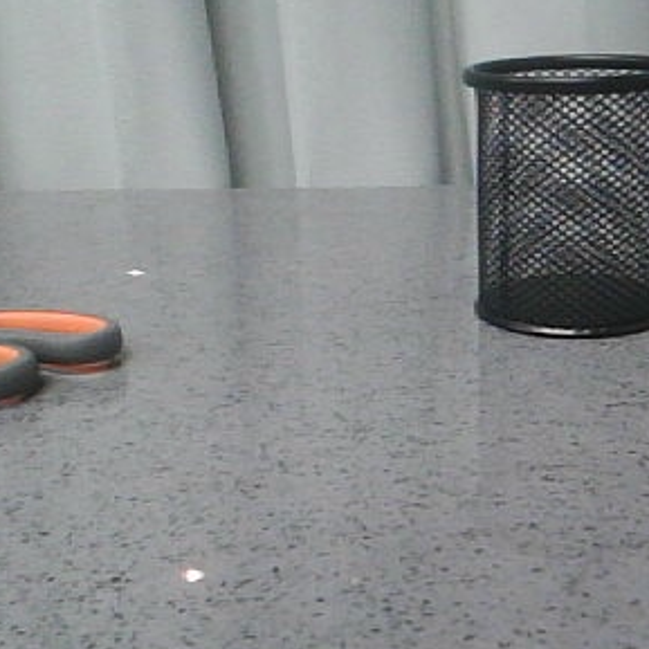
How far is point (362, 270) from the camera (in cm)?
72.5
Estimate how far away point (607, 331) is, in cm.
42.0
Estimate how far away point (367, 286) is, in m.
0.730
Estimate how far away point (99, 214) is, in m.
0.748
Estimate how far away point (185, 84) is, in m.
0.679
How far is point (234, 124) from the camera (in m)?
0.735
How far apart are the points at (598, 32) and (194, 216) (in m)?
0.276
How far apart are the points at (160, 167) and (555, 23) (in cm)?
26.1
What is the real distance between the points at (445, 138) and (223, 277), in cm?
17.6
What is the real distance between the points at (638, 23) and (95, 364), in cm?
43.1
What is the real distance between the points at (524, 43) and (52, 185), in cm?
32.5
